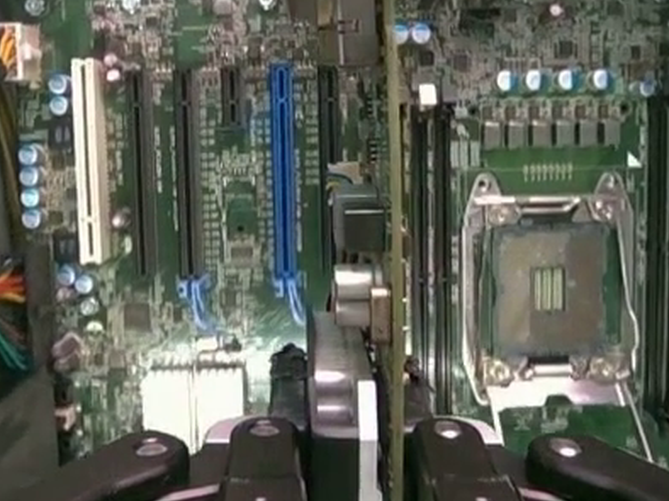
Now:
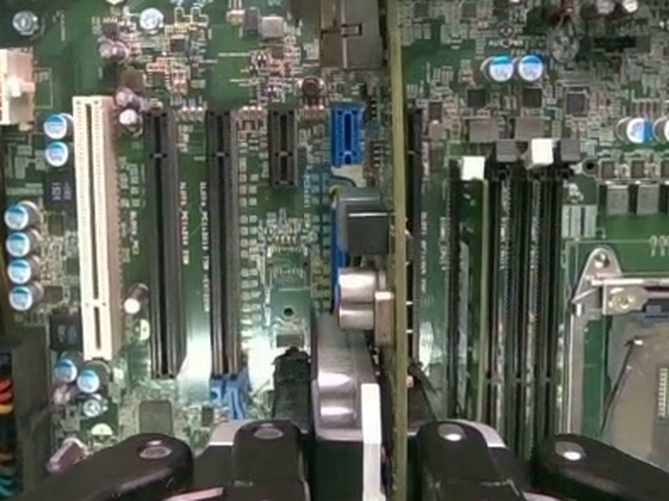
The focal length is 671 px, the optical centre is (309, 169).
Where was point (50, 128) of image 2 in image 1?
[53, 85]
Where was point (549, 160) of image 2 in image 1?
[433, 101]
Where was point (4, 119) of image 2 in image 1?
[19, 76]
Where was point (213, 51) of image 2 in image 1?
[178, 26]
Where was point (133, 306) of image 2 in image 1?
[118, 223]
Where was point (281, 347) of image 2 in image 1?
[234, 257]
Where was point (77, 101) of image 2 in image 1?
[74, 62]
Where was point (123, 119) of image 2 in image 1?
[109, 77]
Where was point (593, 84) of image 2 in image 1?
[473, 46]
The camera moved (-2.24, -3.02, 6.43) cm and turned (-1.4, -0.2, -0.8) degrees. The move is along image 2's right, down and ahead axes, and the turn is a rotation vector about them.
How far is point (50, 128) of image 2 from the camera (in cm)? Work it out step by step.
In image 1: (53, 85)
Lens distortion: small
With the camera's turn undone = (53, 85) rotated by (1.4, 0.2, 0.8) degrees = (56, 65)
Shift in y = 65 − 128 = -63 px
Pixels from centre = 65 − 169 = -104 px
Depth = (focal length × move down − pixels from centre × move ahead) / shift = (671 × (-3.02) − (-104) × 6.43) / (-63) = (-2026.42 − (-668.72)) / (-63) = -1357.7 / (-63) = 21.6 cm
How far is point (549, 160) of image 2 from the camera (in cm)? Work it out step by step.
In image 1: (433, 101)
Lens distortion: small
With the camera's turn undone = (433, 101) rotated by (1.4, 0.2, 0.8) degrees = (437, 86)
Shift in x = 437 − 549 = -112 px
Pixels from centre = 437 − 309 = 128 px
Depth = (focal length × move right − pixels from centre × move ahead) / shift = (671 × (-2.24) − 128 × 6.43) / (-112) = (-1503.04 − 823.04) / (-112) = -2326.08 / (-112) = 20.8 cm
